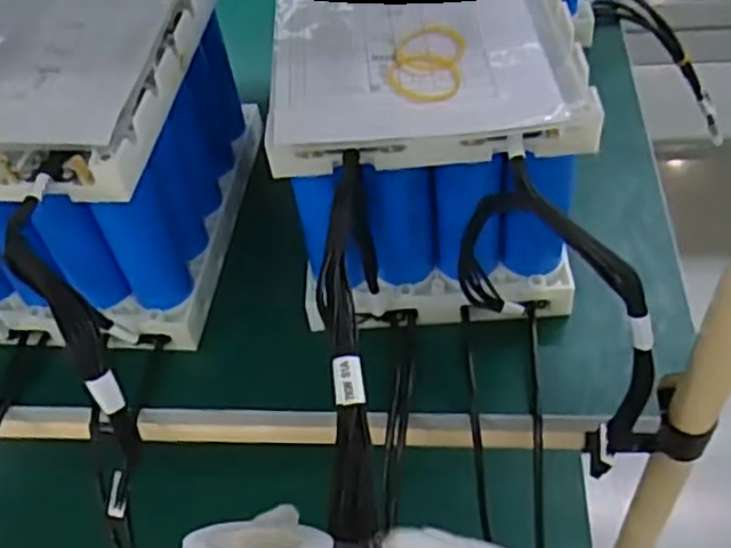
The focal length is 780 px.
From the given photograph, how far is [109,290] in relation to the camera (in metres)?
0.512

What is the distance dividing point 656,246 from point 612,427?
0.159m

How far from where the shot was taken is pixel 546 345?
520 millimetres

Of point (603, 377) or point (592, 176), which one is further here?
point (592, 176)

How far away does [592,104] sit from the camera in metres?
0.388

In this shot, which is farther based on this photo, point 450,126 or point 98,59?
point 98,59

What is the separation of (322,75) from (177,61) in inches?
4.28

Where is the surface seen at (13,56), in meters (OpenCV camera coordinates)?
(-0.216, -0.133, 0.476)

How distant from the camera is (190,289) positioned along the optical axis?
52.6cm

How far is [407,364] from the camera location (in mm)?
492

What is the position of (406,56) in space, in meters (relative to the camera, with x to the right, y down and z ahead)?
(0.023, -0.122, 0.434)

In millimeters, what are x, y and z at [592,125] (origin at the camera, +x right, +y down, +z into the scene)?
(114, -75, 390)

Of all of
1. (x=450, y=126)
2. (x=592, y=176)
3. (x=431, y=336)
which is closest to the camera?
(x=450, y=126)

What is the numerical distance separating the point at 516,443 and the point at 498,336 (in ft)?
0.230

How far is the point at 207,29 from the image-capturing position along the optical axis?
20.79 inches

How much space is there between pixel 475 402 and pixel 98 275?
9.97 inches

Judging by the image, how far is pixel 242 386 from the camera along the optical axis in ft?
1.765

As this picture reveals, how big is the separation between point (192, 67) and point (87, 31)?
6.8 cm

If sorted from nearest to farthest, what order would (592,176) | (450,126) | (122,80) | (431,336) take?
(450,126), (122,80), (431,336), (592,176)

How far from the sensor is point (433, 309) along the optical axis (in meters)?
0.510

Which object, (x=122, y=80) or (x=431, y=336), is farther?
(x=431, y=336)

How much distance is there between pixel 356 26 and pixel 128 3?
0.517ft

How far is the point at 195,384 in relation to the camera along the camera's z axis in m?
0.525
